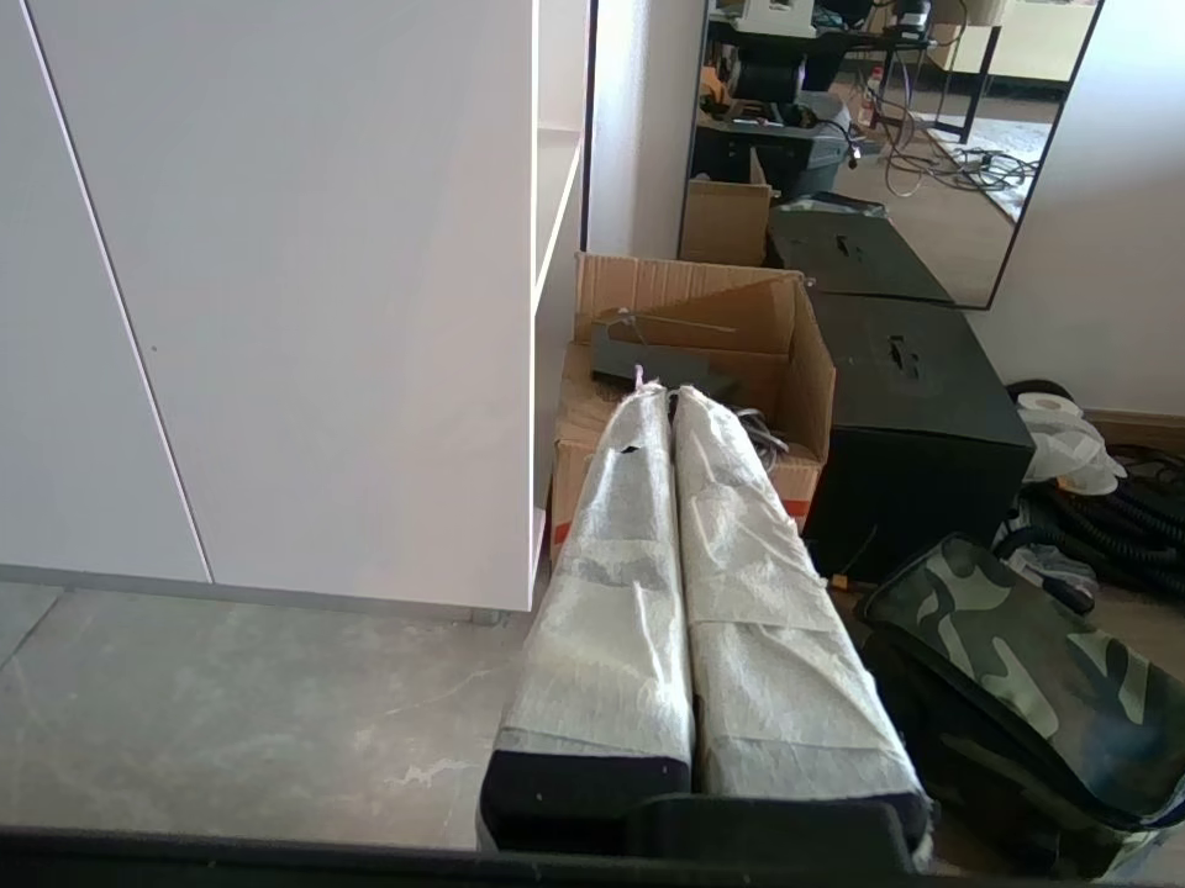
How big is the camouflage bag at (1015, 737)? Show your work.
True size ≈ 23.4 cm
Edge pixels: (960, 819), (1090, 627)
Size in pixels = √((1090 − 960)² + (819 − 627)²) = 232 px
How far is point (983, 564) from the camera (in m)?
0.876
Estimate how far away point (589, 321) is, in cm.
107.7
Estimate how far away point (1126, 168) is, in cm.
111.3
